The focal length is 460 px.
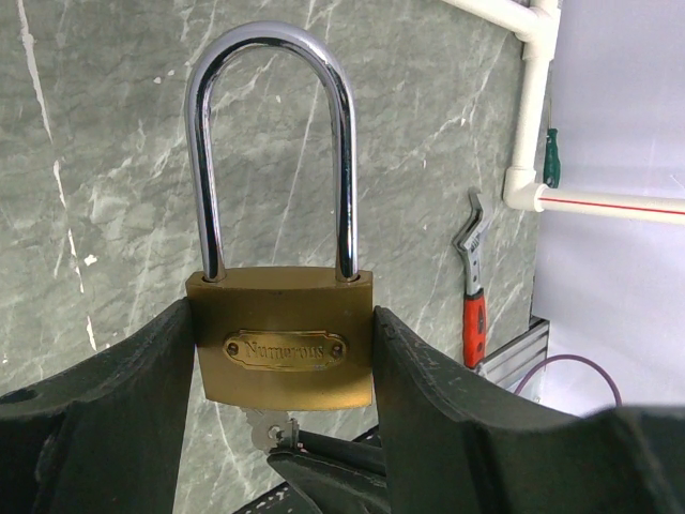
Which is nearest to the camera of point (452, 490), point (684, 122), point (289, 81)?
point (452, 490)

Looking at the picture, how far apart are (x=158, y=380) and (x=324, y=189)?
1.029 ft

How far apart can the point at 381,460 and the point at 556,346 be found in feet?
2.225

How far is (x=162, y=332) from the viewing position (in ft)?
0.360

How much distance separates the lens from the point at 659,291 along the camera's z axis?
637 mm

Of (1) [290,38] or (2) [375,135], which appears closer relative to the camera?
(1) [290,38]

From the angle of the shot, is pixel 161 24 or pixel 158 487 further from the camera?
pixel 161 24

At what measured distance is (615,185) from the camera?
25.59 inches

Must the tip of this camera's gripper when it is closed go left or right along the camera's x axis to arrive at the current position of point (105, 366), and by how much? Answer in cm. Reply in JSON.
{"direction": "left", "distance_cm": 3.0}

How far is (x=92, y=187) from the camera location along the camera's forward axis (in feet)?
0.894

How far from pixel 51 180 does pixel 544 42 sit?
52.7 centimetres

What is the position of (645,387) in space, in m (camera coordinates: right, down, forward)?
(0.425, 0.183, 0.677)

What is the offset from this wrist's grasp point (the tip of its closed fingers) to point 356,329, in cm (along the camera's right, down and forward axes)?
(2.2, 0.3, -1.0)

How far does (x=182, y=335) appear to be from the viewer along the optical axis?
0.119 meters

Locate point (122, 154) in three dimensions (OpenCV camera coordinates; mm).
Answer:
(-139, -65, 281)

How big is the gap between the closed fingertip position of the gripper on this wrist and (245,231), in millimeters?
216

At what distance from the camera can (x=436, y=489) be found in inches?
2.93

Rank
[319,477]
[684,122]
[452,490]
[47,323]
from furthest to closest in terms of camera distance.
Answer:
1. [684,122]
2. [47,323]
3. [319,477]
4. [452,490]

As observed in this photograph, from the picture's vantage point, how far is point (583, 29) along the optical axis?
63.4 centimetres

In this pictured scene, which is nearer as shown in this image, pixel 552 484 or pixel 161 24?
pixel 552 484

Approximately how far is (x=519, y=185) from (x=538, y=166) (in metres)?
0.095

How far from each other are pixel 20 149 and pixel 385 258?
32.3 cm

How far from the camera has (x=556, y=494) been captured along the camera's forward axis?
0.047 m

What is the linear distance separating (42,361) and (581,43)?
716 mm

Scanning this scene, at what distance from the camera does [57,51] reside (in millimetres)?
246

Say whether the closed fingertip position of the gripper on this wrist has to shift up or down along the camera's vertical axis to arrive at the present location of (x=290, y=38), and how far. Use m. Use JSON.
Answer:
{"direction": "up", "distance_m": 0.075}

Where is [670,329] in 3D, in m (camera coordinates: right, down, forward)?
(0.431, 0.095, 0.638)
